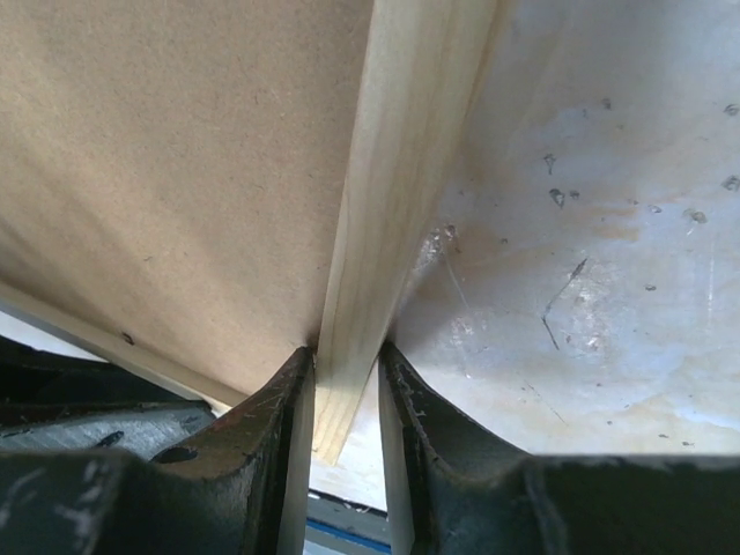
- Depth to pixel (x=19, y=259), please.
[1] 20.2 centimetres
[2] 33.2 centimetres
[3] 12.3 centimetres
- [1]
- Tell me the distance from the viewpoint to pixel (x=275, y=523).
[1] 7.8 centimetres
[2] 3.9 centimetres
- [1]
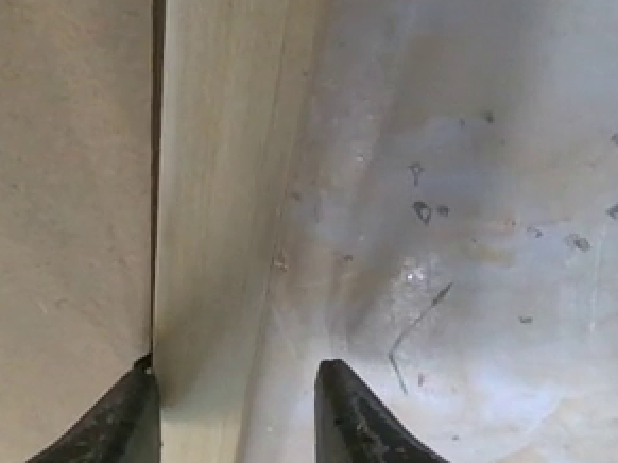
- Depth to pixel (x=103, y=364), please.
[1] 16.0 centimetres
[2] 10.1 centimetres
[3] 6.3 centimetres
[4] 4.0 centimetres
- [1]
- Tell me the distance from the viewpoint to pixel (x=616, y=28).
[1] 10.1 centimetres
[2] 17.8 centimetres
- [1]
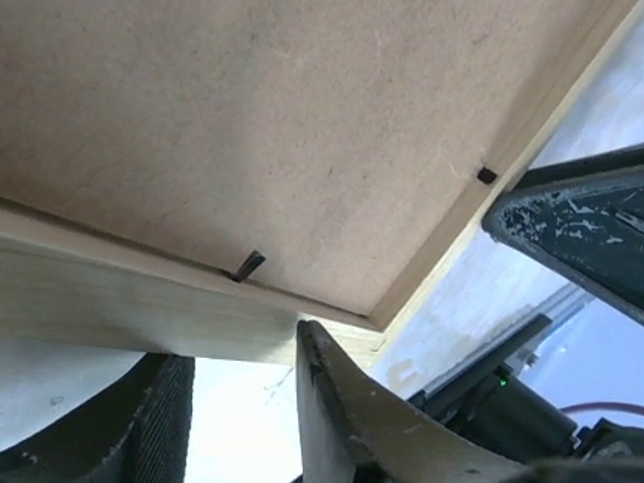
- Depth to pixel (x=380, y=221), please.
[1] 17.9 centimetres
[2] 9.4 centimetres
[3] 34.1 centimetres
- [1]
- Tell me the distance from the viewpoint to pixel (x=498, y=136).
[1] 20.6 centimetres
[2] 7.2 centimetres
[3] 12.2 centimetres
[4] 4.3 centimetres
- [1]
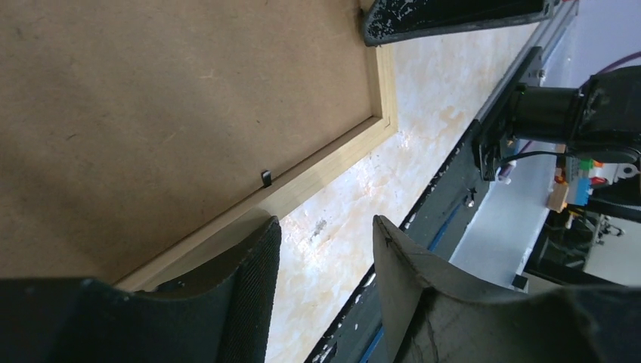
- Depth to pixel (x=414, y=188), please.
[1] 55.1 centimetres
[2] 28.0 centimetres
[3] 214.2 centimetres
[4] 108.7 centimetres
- [2]
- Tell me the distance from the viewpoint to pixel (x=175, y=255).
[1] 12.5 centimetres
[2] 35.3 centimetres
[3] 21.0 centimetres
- [1]
